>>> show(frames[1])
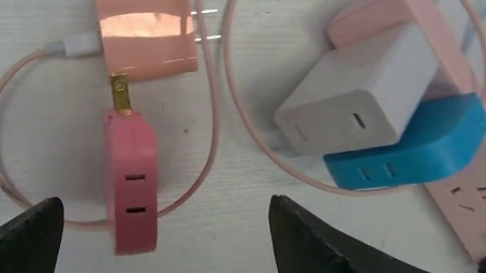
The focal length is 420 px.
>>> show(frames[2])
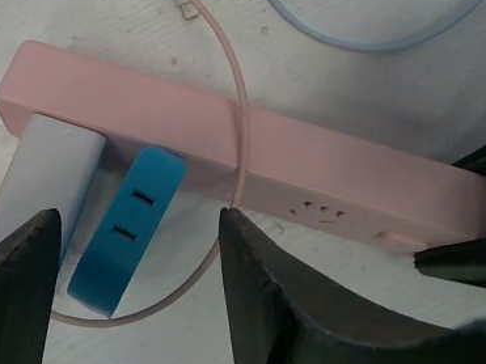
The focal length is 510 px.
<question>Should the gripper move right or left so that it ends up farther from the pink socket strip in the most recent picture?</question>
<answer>Left.</answer>
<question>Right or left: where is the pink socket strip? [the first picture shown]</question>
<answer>Right.</answer>
